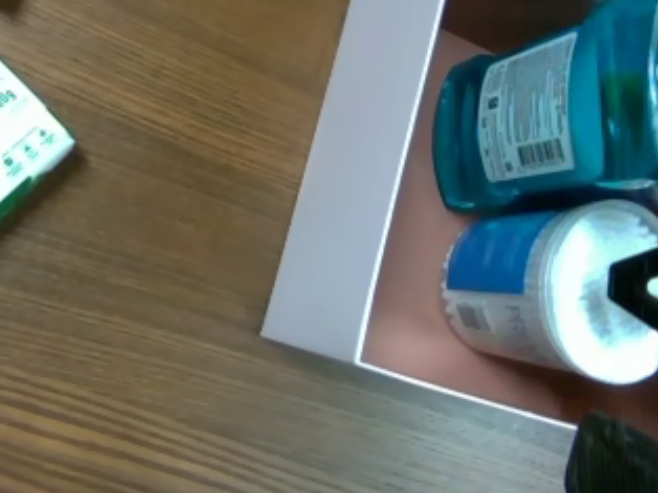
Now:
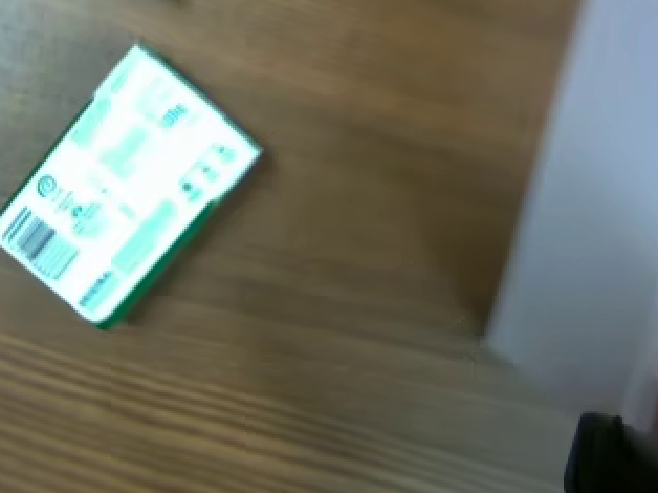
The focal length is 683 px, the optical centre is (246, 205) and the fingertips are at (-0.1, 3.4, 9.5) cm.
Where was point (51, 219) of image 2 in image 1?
out of view
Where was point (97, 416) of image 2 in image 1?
out of view
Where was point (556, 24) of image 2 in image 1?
[314, 83]
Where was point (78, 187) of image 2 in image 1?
out of view
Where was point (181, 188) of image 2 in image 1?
[3, 162]
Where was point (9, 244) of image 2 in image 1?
out of view
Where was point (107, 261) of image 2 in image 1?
out of view
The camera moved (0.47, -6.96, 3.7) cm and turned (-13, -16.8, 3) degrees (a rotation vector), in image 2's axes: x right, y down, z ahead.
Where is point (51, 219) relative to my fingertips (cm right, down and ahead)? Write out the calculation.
In image 1: out of view, so can't triangulate
Depth ≈ 23.5 cm
Right of the camera = (x − centre x) × depth ÷ focal length = (51 − 246) × 23.5 ÷ 683 = -6.7 cm
Down from the camera = (y − centre y) × depth ÷ focal length = (219 − 205) × 23.5 ÷ 683 = 0.5 cm
Offset = (right, down, depth) − fingertips = (-6.7, 0.5, 23.5) − (-0.1, 3.4, 9.5) = (-6.6, -2.9, 14.0) cm
If I closed now, would that point be between the fingertips? no
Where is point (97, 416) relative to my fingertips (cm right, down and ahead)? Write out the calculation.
In image 1: out of view, so can't triangulate
Depth ≈ 27.3 cm
Right of the camera = (x − centre x) × depth ÷ focal length = (97 − 246) × 27.3 ÷ 683 = -6.0 cm
Down from the camera = (y − centre y) × depth ÷ focal length = (416 − 205) × 27.3 ÷ 683 = 8.4 cm
Offset = (right, down, depth) − fingertips = (-6.0, 8.4, 27.3) − (-0.1, 3.4, 9.5) = (-5.9, 5.0, 17.8) cm
If I closed now, would that point be between the fingertips? no
